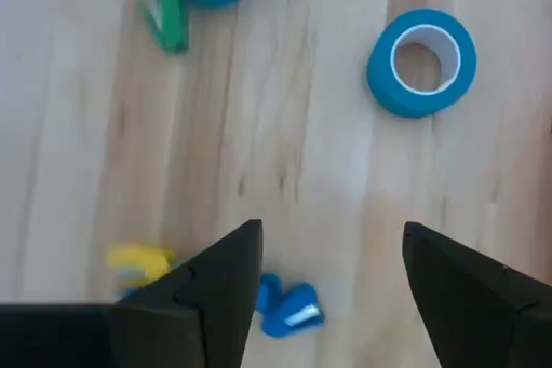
Would a gripper entering from the right border of the photo reach the tape roll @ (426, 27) sooner than one entering from the left border?
yes
To centre the tape roll in a zoomed-in view, which direction should the image itself be dragged, left or right?
left
